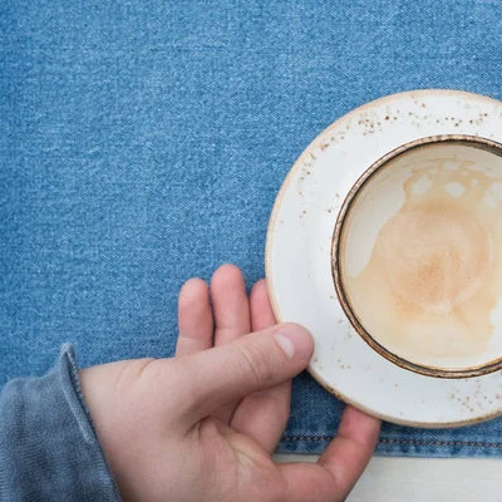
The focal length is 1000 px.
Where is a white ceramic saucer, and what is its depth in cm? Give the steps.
Location: (315, 276)
Edge pixels: (413, 93), (416, 424)
Size in pixels = √((416 - 413)² + (424 - 93)²) = 331 px
Physical size ≈ 14.9 cm
Depth = focal length × physical size / size in pixels = 1000 × 14.9 / 331 = 45.0 cm
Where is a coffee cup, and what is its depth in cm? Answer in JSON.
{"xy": [459, 259], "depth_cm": 45.0}
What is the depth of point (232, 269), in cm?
49.8
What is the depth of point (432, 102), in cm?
44.8
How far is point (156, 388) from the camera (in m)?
0.449
